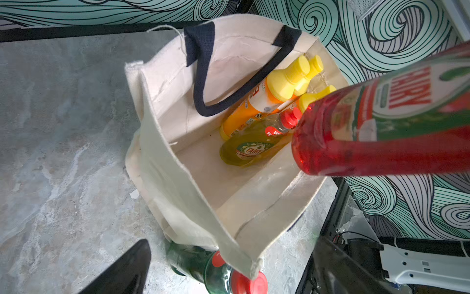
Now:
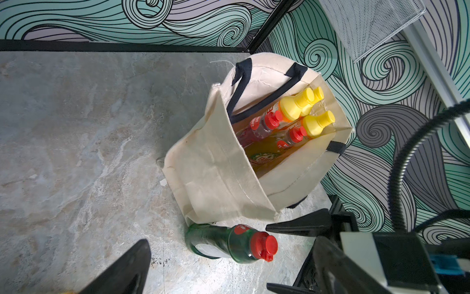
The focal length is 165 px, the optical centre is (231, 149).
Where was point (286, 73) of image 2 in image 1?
[273, 42]
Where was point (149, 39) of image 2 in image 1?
[103, 18]
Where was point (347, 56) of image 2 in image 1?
[351, 14]
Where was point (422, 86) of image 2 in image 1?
[446, 40]
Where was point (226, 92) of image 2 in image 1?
[176, 76]
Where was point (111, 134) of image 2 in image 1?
[60, 145]
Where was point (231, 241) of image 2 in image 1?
[209, 275]
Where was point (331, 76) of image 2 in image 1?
[331, 41]
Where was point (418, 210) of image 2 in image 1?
[436, 188]
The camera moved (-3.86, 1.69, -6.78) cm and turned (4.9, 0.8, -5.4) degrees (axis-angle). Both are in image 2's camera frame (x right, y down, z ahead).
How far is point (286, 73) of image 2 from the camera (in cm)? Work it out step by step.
Match in image 1: (273, 42)
Lens distortion: small, but non-square pixels can throw off triangulation
Depth by eye: about 32.7 cm
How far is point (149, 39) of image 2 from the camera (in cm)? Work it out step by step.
Match in image 1: (103, 18)
Lens distortion: small, but non-square pixels can throw off triangulation
Depth by eye: about 45.8 cm
